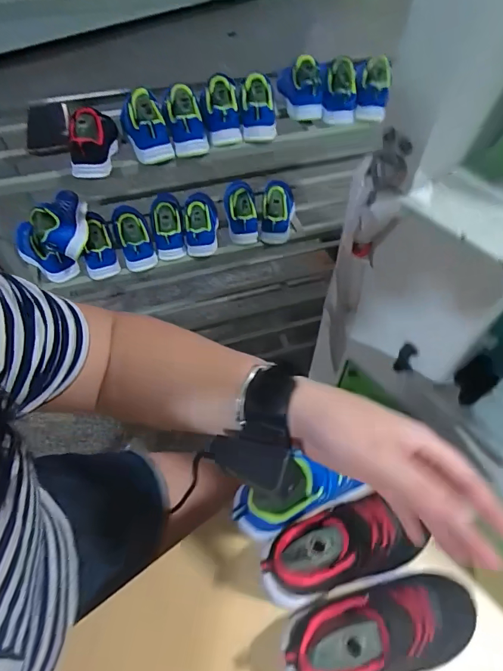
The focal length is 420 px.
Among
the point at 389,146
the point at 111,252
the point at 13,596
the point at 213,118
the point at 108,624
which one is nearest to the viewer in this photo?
the point at 13,596

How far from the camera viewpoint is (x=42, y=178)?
2.348ft

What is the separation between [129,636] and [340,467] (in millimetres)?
265

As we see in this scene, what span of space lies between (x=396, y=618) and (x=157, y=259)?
0.74 m

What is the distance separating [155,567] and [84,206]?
69.4cm

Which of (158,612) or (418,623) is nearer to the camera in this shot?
(418,623)

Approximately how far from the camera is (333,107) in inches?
30.58

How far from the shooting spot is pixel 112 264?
863 millimetres

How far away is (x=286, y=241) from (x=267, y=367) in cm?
67.1

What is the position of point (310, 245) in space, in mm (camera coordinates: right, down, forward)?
(180, -274, 1277)

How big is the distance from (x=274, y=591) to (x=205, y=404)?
0.674ft

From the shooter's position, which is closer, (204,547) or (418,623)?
(418,623)

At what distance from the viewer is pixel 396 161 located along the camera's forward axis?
0.32 m

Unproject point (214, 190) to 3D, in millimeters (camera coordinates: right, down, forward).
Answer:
(-100, -390, 1130)

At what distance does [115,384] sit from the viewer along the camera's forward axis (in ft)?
1.20

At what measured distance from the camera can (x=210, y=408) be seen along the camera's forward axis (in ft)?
1.14

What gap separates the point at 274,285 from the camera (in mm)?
1477

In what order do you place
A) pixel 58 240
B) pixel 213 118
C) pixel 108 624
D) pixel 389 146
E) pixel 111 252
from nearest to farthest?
pixel 389 146 < pixel 108 624 < pixel 213 118 < pixel 58 240 < pixel 111 252

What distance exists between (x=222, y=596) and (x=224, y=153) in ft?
2.21

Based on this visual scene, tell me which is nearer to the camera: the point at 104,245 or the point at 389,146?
the point at 389,146

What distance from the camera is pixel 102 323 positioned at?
1.253ft

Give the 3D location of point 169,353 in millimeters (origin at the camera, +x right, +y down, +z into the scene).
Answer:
(-71, 15, 367)

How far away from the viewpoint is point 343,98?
76.1 cm
